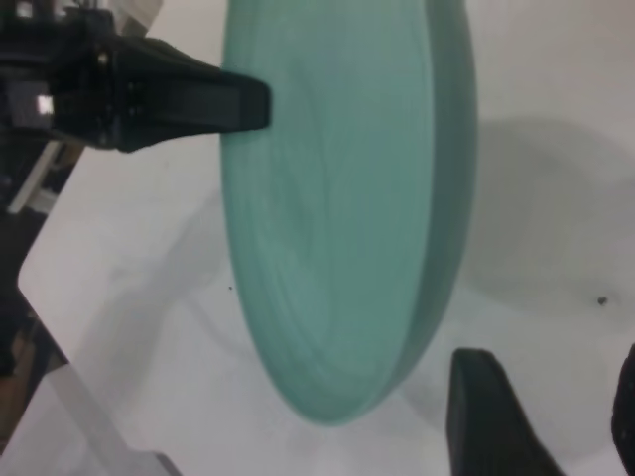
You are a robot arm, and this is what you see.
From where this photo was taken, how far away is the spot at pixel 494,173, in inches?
14.6 in
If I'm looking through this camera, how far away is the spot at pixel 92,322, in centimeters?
63.1 cm
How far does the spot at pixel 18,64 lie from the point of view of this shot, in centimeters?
26.1 cm
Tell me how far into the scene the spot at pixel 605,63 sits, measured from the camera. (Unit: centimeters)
34.7 cm
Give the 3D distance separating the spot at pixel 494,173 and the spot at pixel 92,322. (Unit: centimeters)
44.5 cm
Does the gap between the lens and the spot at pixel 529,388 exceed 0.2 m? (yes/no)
Yes
